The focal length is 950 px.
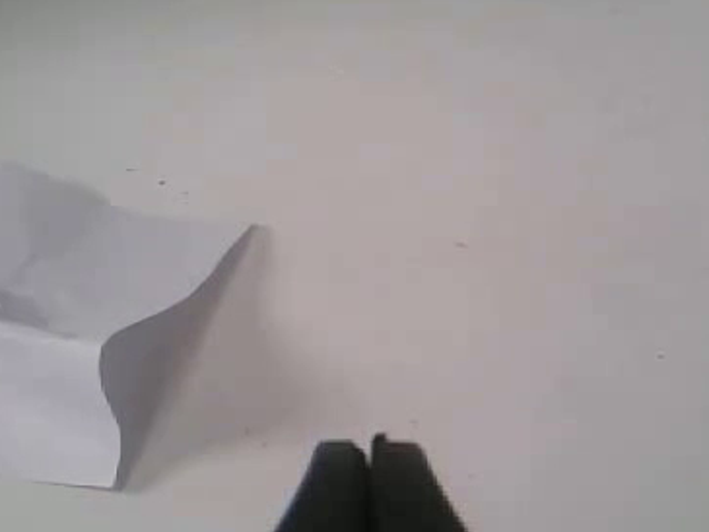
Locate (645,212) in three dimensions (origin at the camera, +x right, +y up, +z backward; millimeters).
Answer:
(104, 19, -343)

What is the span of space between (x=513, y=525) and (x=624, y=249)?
116mm

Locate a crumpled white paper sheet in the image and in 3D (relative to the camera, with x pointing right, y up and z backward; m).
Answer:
(12,329), at (-0.102, -0.019, -0.286)

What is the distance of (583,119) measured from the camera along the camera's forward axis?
0.385 meters

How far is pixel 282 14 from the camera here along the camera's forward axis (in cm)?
45.8

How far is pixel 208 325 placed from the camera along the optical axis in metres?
0.314

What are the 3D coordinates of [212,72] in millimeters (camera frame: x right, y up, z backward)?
(-63, 86, -424)

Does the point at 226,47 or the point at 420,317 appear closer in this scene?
the point at 420,317

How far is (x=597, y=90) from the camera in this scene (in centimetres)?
40.0

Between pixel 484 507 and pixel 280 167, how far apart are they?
16.6 centimetres

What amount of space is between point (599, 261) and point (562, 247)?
1.3 centimetres

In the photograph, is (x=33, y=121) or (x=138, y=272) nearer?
(x=138, y=272)

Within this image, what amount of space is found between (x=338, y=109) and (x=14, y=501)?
8.03 inches

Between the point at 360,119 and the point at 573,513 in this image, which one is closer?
the point at 573,513

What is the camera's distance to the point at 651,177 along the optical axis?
35.7cm

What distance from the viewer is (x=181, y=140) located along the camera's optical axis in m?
0.388

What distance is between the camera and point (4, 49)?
44.6 centimetres

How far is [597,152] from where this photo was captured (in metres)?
0.369
